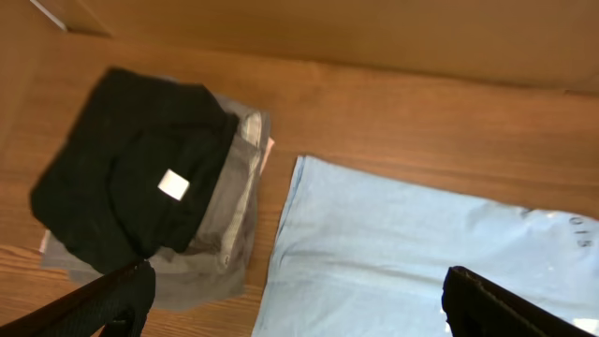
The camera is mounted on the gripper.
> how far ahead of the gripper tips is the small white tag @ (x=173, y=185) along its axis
approx. 25.8 cm
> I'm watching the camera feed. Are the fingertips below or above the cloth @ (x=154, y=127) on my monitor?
below
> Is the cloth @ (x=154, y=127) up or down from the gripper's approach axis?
down
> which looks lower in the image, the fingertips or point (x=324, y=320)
point (x=324, y=320)
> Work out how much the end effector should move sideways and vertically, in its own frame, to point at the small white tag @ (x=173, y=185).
left by 15.7 cm; down by 11.2 cm
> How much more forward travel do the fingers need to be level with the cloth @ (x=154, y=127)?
approx. 27.2 cm
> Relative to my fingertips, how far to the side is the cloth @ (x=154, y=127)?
left by 17.2 cm
